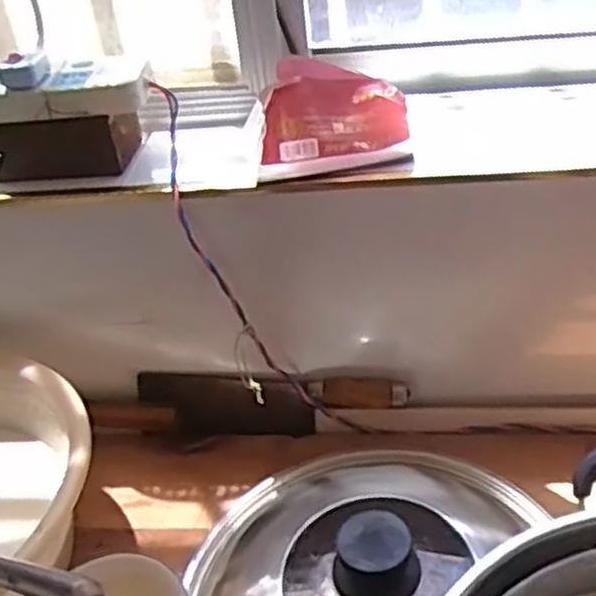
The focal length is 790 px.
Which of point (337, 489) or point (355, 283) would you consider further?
point (355, 283)

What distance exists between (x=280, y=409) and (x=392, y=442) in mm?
125

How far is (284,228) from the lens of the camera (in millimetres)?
811

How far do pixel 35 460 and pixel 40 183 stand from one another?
28.2 cm

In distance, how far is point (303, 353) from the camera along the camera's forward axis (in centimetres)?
85.7

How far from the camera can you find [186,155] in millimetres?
823

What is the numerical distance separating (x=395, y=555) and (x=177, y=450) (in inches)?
13.31

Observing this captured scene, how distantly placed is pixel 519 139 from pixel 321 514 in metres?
0.408

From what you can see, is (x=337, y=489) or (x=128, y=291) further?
(x=128, y=291)

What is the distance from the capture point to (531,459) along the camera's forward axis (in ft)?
2.696

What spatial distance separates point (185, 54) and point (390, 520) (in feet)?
1.906

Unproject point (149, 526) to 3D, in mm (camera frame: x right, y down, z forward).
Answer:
(-147, 227, 798)

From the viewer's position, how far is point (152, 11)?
0.865 metres

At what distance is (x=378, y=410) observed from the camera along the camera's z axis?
2.722ft

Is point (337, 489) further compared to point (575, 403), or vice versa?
point (575, 403)

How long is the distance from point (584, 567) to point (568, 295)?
0.497 metres

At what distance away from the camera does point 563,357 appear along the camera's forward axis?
0.931m

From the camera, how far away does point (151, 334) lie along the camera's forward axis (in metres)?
0.851

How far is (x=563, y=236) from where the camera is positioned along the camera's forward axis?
0.920 metres

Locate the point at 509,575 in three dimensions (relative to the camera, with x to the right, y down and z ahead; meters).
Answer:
(0.129, 0.168, 0.480)

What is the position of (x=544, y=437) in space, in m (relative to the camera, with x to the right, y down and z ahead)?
(0.261, 0.148, 0.832)
